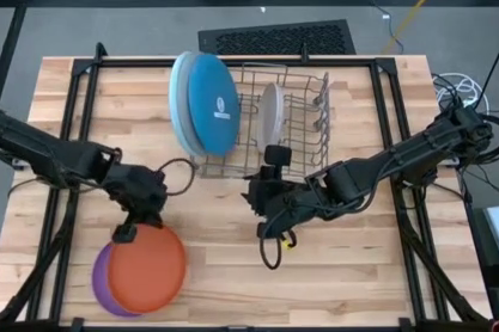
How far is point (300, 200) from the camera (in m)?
0.603
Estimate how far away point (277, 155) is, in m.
0.744
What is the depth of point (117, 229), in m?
0.792
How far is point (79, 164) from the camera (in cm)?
72.1
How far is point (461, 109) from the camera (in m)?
0.685
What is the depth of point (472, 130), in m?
0.658
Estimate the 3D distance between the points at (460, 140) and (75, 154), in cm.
67.2
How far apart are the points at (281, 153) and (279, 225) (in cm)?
16.5
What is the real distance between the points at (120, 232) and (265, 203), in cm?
31.2
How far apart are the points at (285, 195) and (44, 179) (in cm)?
60.1
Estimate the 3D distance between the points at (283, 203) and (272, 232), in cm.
14.2
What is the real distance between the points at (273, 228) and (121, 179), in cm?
30.7
